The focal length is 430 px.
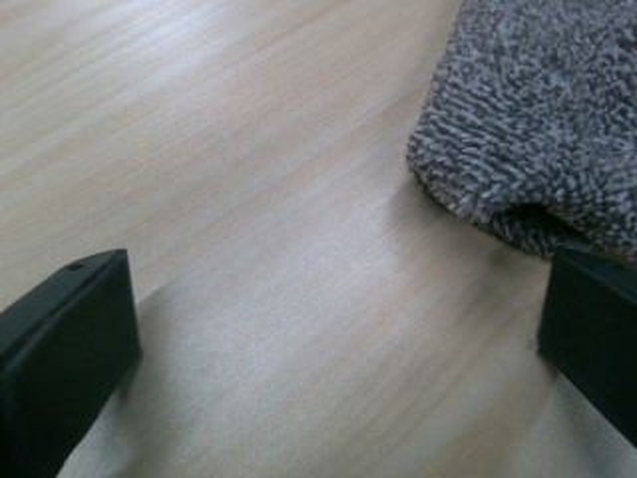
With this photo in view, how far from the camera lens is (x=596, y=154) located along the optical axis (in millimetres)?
97

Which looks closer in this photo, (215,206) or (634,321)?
(634,321)

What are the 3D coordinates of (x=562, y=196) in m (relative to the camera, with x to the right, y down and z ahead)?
(0.050, -0.009, 0.091)

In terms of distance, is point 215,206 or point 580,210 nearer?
point 580,210

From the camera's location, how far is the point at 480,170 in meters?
0.093

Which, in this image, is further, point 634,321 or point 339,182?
point 339,182

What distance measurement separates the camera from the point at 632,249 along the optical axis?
9.5 centimetres

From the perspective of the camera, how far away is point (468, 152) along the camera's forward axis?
95 millimetres

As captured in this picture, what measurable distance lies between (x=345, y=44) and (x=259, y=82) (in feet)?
0.109

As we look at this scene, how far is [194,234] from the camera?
0.111 metres

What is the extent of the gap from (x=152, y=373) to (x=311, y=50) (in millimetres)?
110

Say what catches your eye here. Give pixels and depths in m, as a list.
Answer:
- cloth (592, 120): 0.104 m

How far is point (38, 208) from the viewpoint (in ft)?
0.368

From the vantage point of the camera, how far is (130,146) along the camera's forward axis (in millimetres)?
123

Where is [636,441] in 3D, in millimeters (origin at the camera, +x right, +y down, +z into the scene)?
(50, 32, 71)

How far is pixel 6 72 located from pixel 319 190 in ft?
0.361

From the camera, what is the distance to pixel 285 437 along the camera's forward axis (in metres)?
0.090

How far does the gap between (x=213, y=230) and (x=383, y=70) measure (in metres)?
0.077
